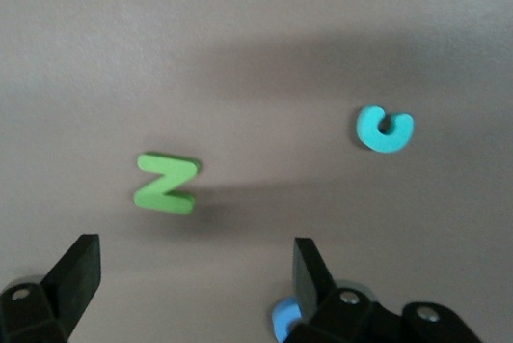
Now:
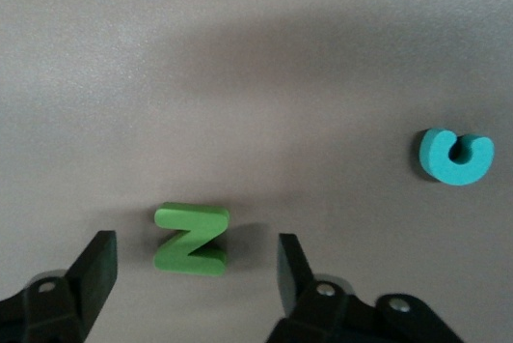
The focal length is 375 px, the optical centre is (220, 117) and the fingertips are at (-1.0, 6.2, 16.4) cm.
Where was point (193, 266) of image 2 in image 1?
[167, 203]
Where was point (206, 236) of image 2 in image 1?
[178, 179]
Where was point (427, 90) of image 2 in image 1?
[366, 74]
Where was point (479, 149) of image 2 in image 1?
[402, 124]
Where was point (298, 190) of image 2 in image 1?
[257, 150]
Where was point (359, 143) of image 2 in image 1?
[308, 114]
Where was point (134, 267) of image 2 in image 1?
[118, 203]
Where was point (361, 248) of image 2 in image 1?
[305, 201]
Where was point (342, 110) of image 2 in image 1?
[298, 91]
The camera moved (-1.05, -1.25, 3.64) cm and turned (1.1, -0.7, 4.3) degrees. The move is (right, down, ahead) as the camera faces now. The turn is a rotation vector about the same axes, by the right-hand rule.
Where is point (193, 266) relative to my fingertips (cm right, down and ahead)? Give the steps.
Same point in image 1: (167, 203)
Lens distortion: small
Without the rotation = (167, 203) rotated by (-1.1, 0.7, -4.3) degrees = (178, 214)
Shift in y = 214 - 266 = -52 px
Pixels from centre = 214 - 117 = 97 px
Depth = (focal length * move down - pixels from centre * move ahead) / shift = (375 * (-1.25) - 97 * 3.64) / (-52) = (-468.75 - 353.08) / (-52) = -821.83 / (-52) = 15.8 cm
Right of the camera = (x - centre x) * depth / focal length = (193 - 220) * 15.8 / 375 = -1.1 cm
Down from the camera = (y - centre y) * depth / focal length = (266 - 117) * 15.8 / 375 = 6.3 cm
Offset = (right, down, depth) - fingertips = (-1.1, 6.3, 15.8) - (-1.0, 6.2, 16.4) = (-0.1, 0.1, -0.6) cm
Is that point where the fingertips would close? yes
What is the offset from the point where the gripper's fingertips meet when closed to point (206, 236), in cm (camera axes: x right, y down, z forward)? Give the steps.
Same point in image 1: (178, 179)
Lens distortion: small
Without the rotation = (178, 179) rotated by (-1.1, 0.7, -4.3) degrees = (188, 189)
Shift in y = 189 - 236 = -47 px
Pixels from centre = 189 - 117 = 72 px
Depth = (focal length * move down - pixels from centre * move ahead) / shift = (375 * (-1.25) - 72 * 3.64) / (-47) = (-468.75 - 262.08) / (-47) = -730.83 / (-47) = 15.5 cm
Right of the camera = (x - centre x) * depth / focal length = (206 - 220) * 15.5 / 375 = -0.6 cm
Down from the camera = (y - centre y) * depth / focal length = (236 - 117) * 15.5 / 375 = 4.9 cm
Offset = (right, down, depth) - fingertips = (-0.6, 4.9, 15.5) - (-1.0, 6.2, 16.4) = (0.4, -1.3, -0.9) cm
Is that point where the fingertips would close? maybe
